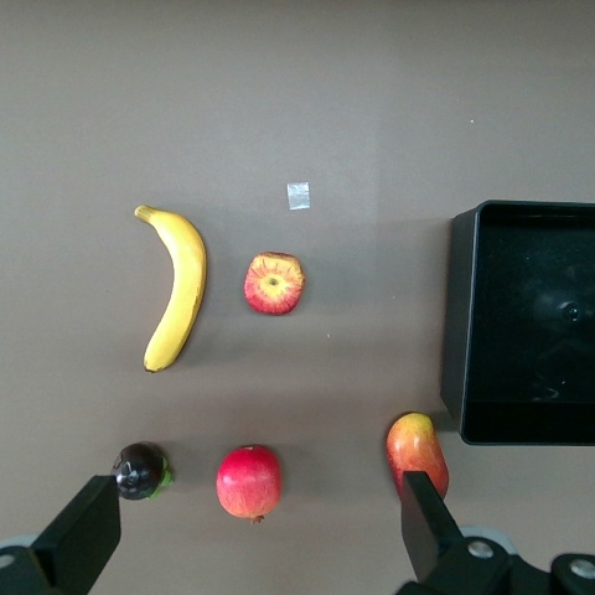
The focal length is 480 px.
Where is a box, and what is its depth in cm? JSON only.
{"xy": [567, 316], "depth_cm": 57.5}
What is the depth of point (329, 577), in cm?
61.6
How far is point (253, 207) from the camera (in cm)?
56.1
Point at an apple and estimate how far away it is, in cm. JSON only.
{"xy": [274, 275], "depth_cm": 51.3}
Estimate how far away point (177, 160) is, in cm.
55.4
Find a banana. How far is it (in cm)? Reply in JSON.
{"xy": [181, 238], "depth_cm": 53.5}
